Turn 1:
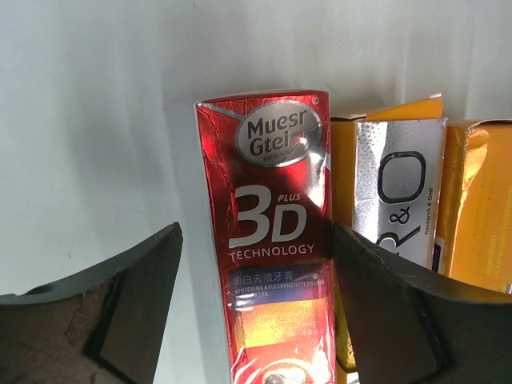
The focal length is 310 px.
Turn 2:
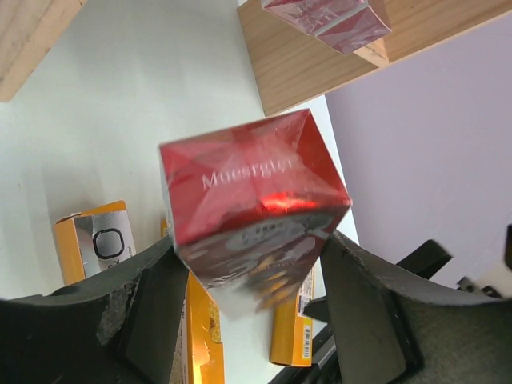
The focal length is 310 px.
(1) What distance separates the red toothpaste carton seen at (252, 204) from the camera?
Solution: Roughly 93 mm.
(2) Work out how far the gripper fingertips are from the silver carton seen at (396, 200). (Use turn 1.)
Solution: Roughly 67 mm.
